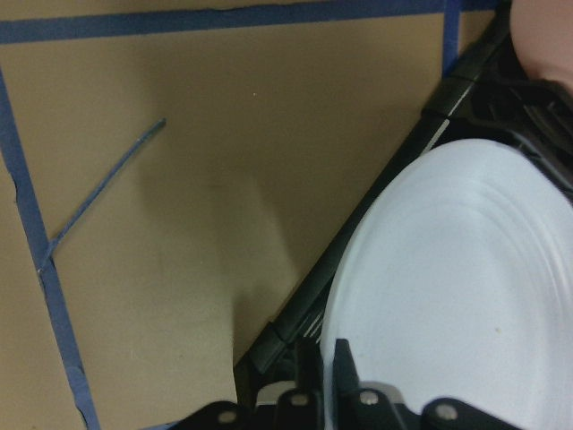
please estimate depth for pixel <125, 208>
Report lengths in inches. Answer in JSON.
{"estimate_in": 9.1}
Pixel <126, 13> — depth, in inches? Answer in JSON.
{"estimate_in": 8.3}
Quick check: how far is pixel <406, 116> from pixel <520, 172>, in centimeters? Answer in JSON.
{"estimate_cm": 7.6}
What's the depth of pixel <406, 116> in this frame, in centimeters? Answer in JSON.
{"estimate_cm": 25.7}
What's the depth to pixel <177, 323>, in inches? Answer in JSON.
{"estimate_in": 10.0}
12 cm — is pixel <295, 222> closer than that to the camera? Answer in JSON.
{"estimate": false}
